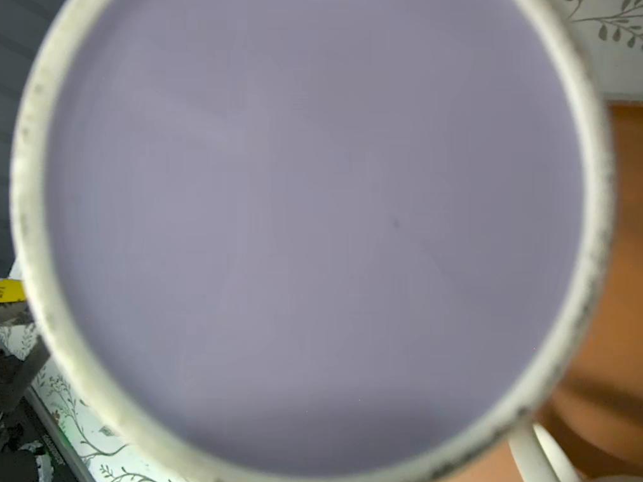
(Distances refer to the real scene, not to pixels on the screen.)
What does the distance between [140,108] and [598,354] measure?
252 mm

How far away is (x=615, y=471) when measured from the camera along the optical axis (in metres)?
0.22

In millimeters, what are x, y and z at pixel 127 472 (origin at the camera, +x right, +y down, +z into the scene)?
(-168, 184, 392)

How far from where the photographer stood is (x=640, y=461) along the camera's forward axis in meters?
0.22

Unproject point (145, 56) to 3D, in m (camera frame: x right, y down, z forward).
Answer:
(-0.021, -0.021, 0.048)

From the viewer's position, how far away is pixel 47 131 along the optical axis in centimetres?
5.0

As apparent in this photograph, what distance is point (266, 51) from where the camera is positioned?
0.159ft

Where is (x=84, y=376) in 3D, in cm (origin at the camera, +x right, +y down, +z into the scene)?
(-3.0, 1.6, 5.6)

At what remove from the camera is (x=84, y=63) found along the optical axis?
4.8 centimetres

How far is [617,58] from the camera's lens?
9.67 inches

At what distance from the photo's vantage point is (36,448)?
0.45 metres

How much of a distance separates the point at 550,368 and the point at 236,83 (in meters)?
0.05

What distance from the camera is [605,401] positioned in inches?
8.99

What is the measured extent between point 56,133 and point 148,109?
0.01 meters

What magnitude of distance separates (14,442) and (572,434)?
0.52m

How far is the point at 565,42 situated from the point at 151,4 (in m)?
0.05

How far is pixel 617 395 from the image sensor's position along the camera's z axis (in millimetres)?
226
